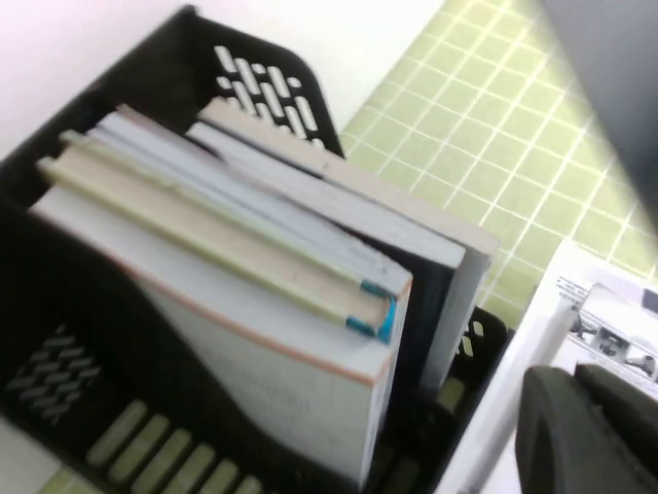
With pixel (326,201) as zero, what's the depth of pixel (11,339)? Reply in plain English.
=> It's 0.103 meters farther away.
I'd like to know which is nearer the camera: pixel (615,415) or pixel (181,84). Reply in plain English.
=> Pixel (615,415) is nearer the lens.
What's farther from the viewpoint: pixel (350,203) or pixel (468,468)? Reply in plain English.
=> Probably pixel (468,468).
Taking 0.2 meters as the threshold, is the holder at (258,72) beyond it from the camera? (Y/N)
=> Y
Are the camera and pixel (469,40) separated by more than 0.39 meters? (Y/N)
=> Y
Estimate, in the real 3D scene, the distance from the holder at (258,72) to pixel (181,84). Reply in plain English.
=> My estimate is 0.055 meters.
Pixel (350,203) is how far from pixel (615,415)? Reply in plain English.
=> Straight line: 0.220 meters.
